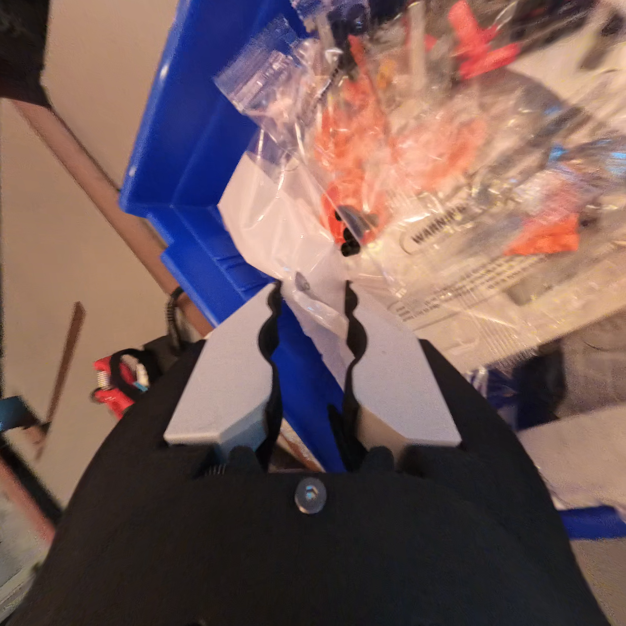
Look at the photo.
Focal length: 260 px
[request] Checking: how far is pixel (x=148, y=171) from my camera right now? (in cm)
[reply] 12.7
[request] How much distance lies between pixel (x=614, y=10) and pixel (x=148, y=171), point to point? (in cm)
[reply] 17.5
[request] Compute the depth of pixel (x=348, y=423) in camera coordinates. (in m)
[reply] 0.079
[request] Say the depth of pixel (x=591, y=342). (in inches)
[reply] 4.3
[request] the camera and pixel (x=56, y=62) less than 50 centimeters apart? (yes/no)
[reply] yes
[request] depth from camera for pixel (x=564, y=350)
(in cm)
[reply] 11.8
